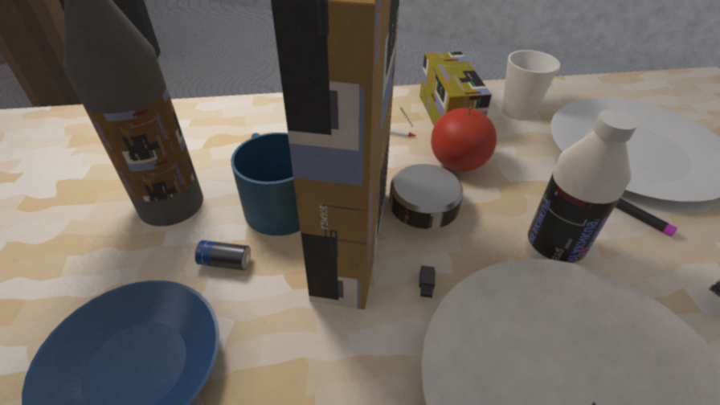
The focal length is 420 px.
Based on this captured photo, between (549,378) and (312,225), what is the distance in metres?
0.240

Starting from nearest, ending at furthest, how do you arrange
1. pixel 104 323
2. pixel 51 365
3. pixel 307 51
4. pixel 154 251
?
1. pixel 307 51
2. pixel 51 365
3. pixel 104 323
4. pixel 154 251

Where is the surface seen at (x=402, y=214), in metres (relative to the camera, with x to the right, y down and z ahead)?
(0.048, 0.013, 0.483)

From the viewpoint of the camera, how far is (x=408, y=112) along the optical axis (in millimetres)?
671

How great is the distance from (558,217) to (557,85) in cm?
42.5

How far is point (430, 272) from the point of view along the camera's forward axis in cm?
43.3

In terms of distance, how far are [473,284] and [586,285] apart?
112 mm

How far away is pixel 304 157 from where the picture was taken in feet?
0.956

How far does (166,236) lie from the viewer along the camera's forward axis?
47.7cm

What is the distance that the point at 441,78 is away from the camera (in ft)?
1.958

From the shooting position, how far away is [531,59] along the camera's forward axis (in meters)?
0.646

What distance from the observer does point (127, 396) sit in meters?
0.346

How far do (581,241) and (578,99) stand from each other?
389mm

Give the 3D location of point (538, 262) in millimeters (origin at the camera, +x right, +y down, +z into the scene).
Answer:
(180, 60, 427)

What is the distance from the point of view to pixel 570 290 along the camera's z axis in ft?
1.360

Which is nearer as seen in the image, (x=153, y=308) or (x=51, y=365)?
(x=51, y=365)

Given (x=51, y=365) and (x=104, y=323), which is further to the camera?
(x=104, y=323)

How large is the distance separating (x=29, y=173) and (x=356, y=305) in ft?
1.553

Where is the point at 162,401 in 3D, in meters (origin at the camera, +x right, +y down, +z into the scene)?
(-0.159, 0.161, 0.342)

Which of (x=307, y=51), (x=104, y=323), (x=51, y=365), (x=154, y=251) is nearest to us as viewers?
(x=307, y=51)

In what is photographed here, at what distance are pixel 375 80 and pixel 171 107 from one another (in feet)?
0.864

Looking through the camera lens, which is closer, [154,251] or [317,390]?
[317,390]

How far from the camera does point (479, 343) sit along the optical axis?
38.0cm
